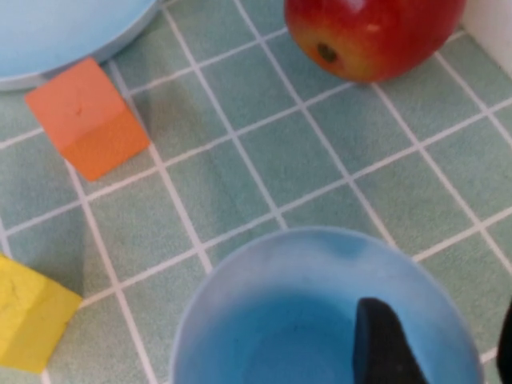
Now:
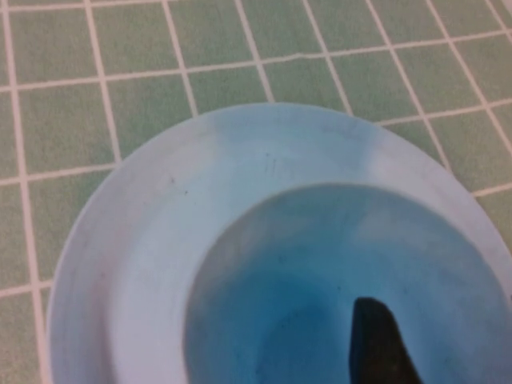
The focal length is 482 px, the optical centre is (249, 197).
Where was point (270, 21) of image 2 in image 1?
out of view
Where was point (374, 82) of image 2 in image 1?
out of view
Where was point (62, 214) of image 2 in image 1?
out of view
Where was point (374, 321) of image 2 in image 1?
on the gripper
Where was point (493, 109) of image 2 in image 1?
out of view
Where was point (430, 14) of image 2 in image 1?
out of view
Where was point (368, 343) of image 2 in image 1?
on the gripper
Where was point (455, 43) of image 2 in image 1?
out of view
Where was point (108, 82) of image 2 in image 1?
out of view
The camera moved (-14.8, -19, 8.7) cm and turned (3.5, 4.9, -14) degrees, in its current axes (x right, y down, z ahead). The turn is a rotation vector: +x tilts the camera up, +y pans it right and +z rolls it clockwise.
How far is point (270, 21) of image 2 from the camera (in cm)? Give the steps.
In image 1: out of view, so can't triangulate
Depth ≈ 27.3 cm
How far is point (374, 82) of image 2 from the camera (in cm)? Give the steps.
In image 1: out of view, so can't triangulate
Depth ≈ 26.6 cm
